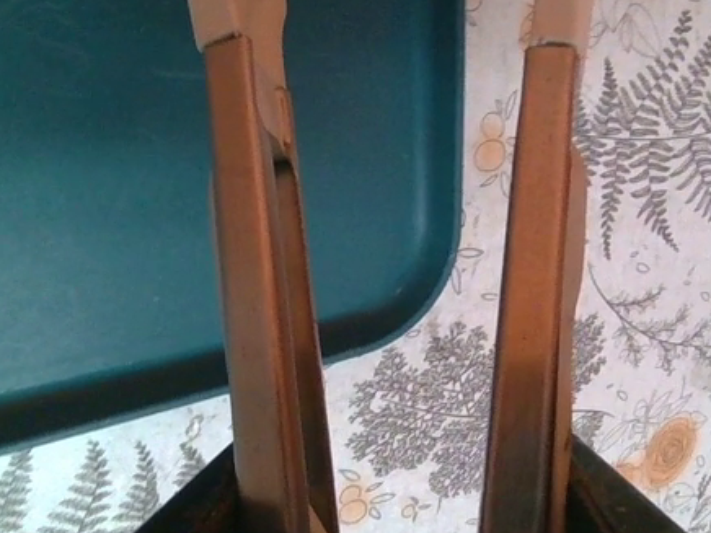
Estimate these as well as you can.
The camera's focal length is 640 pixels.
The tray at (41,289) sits ten centimetres from the gripper's fingertips.
